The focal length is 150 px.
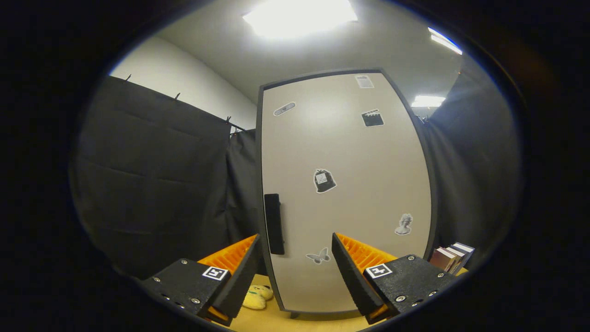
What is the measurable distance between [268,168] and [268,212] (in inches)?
4.13

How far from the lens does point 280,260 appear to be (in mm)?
255

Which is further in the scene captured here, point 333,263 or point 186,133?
point 186,133

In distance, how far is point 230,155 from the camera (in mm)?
1138

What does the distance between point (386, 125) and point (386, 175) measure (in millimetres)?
123

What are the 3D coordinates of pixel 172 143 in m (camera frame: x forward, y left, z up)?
(0.883, 1.010, 0.245)

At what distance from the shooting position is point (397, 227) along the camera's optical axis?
0.21 metres

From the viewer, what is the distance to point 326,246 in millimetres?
242

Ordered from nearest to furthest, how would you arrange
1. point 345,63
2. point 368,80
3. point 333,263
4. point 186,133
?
point 333,263 → point 368,80 → point 186,133 → point 345,63

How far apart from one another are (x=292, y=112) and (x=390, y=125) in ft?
0.75

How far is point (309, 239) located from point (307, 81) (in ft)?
1.46

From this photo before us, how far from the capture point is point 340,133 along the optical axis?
0.28 m

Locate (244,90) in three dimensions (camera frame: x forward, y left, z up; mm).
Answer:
(2134, 889, 1572)

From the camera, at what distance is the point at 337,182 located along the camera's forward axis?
26.5cm

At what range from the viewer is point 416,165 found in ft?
0.72

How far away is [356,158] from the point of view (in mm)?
264

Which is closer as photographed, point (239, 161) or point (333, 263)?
point (333, 263)

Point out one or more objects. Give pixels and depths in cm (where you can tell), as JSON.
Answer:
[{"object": "dark vertical handle", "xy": [274, 223], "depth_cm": 26.1}, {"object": "yellow soft toy", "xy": [256, 295]}, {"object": "pale cabinet", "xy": [350, 184], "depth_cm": 25.7}]
